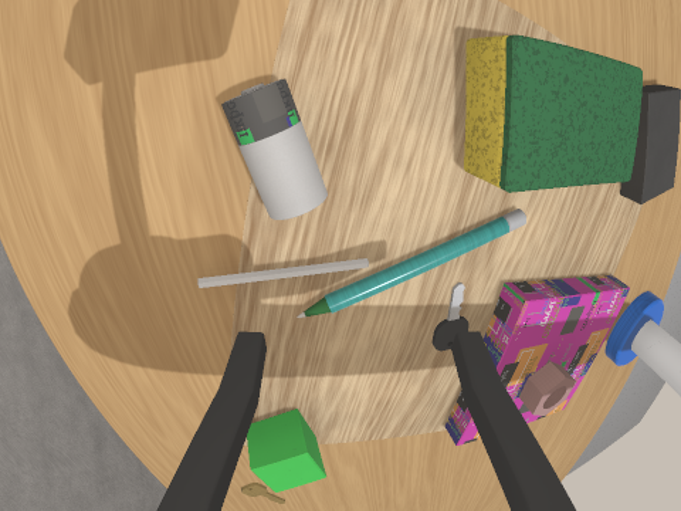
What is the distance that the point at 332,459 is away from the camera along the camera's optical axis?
262mm

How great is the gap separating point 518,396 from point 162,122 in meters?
0.296

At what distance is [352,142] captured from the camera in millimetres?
156

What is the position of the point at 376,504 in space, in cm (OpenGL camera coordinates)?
(3.9, -27.0, -33.0)

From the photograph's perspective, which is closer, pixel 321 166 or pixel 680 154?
pixel 321 166

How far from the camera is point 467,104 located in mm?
156

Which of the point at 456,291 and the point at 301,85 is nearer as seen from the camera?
the point at 301,85

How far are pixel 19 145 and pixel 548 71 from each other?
234 mm

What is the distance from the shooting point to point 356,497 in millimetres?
309

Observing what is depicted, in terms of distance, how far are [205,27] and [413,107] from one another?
0.319ft

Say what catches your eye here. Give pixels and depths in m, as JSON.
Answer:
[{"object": "battery", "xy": [275, 149], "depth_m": 0.124}, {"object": "box", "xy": [544, 337], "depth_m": 0.221}, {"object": "cube", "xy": [284, 452], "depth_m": 0.194}, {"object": "key", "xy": [451, 321], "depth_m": 0.217}, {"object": "sponge", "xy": [548, 114], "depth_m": 0.131}, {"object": "nut", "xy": [544, 386], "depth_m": 0.227}]

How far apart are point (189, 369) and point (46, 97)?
16.0cm

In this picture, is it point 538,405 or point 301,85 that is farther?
point 538,405

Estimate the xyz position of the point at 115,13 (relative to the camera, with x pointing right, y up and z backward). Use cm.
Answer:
(-9.1, 9.8, -10.4)

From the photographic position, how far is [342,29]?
0.132 meters

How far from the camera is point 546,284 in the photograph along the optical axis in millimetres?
223

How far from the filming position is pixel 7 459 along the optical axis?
284mm

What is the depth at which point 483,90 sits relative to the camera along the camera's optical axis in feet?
0.465
